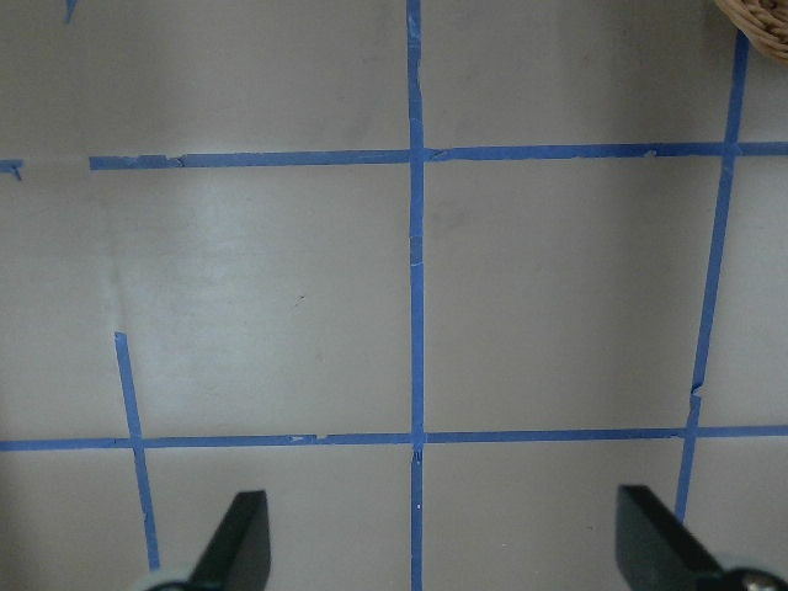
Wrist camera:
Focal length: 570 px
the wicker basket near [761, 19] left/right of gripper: right
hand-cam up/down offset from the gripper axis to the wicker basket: 0.201 meters up
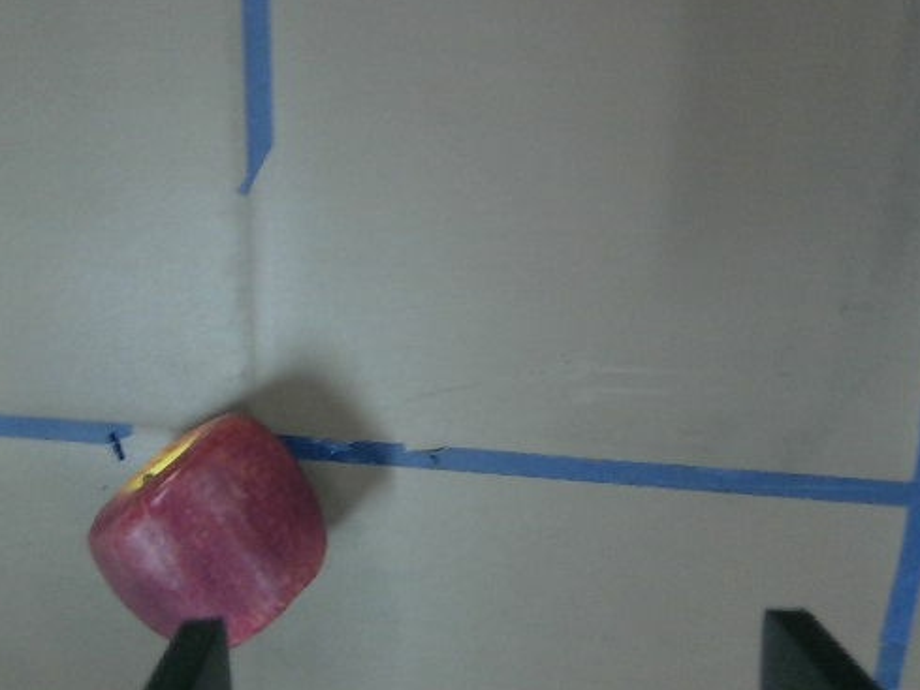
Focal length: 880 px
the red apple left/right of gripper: left
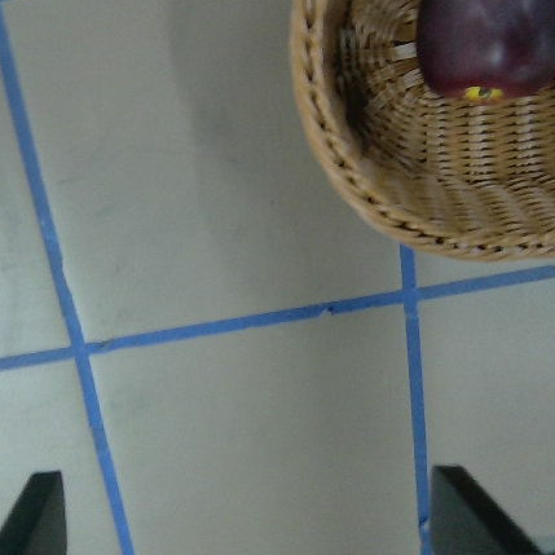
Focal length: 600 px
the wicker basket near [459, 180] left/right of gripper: right
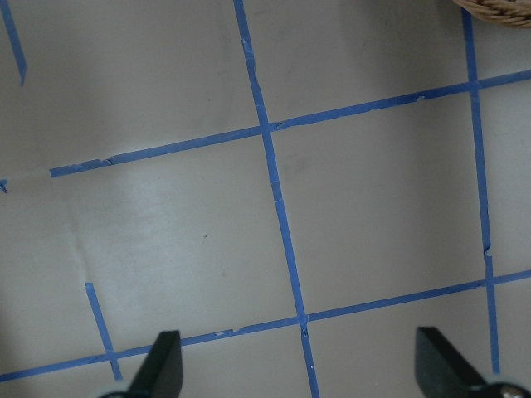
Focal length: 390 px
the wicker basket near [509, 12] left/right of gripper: right
